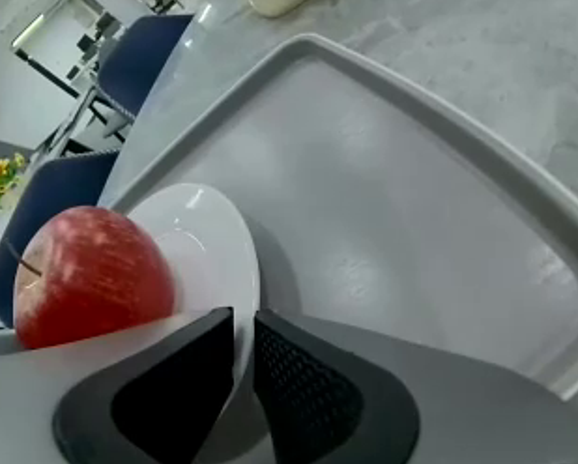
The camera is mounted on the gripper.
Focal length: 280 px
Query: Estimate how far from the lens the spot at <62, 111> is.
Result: 3.746 m
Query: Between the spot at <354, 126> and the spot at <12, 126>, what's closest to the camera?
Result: the spot at <354, 126>
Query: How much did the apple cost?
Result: Can't tell from the photo
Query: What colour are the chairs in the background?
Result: The chairs are dark blue.
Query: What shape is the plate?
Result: Round
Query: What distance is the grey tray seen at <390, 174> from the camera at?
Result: 0.138 m
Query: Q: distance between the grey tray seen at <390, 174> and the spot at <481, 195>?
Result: 0.044 m
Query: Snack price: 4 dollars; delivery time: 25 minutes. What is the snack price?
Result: The snack price is 4 dollars.
